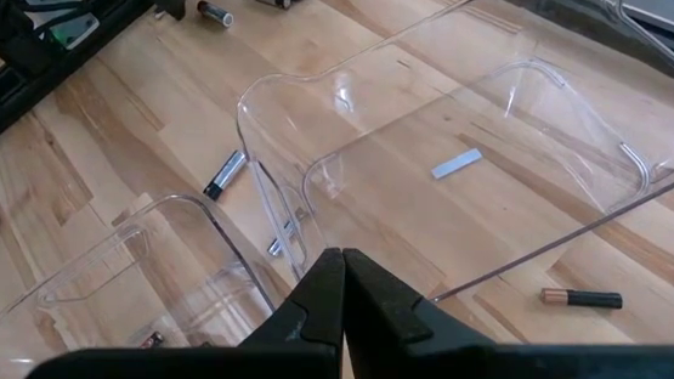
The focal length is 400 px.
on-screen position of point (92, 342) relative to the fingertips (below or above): below
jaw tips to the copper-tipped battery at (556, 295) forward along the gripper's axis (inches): 4.7
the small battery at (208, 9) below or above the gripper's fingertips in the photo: above
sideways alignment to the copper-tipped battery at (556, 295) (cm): right by 14.9
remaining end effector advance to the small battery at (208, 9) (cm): 39.8
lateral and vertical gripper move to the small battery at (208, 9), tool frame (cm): left by 12.7, up by 9.9
